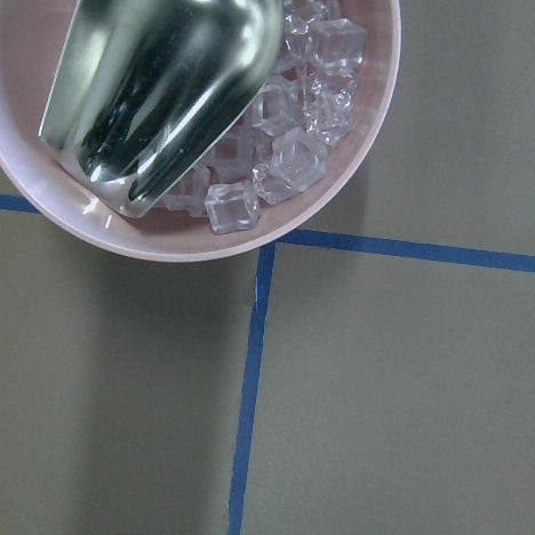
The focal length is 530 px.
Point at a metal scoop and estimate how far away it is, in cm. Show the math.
Position in the image: (162, 65)
Edges: (60, 57), (242, 113)
Apparent size = sqrt((242 - 60)**2 + (113 - 57)**2) = 190 px
True size ~ 9.3 cm
Distance = focal length * true size / apparent size = 530 * 9.3 / 190 = 25.9 cm
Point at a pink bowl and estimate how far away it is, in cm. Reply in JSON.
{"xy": [18, 23], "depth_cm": 27.2}
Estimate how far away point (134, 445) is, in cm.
34.7
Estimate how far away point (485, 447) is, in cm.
33.0
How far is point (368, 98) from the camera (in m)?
0.262
